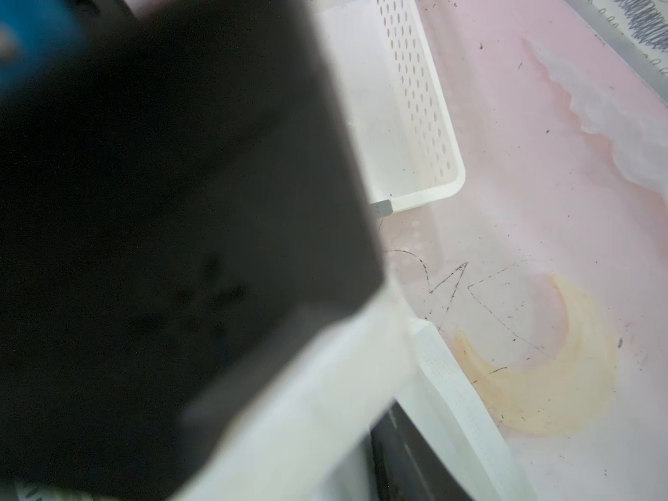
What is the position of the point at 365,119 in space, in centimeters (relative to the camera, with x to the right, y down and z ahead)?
(3.5, -14.8, 34.0)

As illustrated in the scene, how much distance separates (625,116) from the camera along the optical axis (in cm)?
33.6

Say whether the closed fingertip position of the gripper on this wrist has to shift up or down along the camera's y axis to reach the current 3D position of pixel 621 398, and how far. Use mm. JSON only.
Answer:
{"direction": "down", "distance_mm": 83}

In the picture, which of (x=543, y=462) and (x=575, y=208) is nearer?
(x=543, y=462)

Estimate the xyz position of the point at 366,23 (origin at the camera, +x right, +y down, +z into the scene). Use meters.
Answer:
(0.039, -0.267, 0.354)

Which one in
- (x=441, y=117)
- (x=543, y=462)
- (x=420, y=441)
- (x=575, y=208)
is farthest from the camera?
(x=575, y=208)

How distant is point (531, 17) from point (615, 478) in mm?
461

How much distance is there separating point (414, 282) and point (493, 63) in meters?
0.26

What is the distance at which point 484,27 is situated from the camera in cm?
35.5

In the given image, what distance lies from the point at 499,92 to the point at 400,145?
0.418 feet

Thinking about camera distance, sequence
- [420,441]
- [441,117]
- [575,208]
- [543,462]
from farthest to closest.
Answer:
[575,208] > [543,462] > [441,117] > [420,441]

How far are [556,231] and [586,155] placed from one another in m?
0.09

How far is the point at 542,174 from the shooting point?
33.0 centimetres

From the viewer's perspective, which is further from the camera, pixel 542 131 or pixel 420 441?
pixel 542 131

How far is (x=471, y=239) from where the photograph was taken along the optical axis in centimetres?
32.4

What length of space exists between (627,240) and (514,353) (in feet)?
0.52

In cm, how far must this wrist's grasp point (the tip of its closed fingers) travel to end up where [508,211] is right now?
31.7

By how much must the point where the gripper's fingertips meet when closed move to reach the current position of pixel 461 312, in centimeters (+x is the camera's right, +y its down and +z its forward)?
(14.2, 1.2, 21.9)

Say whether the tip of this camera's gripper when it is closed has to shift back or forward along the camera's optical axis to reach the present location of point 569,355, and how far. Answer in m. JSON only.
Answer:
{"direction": "forward", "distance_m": 0.212}

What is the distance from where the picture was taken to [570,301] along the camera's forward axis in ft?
1.03

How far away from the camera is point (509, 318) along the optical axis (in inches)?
12.32

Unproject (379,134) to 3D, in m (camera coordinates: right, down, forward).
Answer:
(0.052, -0.128, 0.338)

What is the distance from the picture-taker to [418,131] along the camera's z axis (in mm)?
308

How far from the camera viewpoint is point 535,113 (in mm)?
340

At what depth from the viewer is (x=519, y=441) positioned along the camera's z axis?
29.9 centimetres
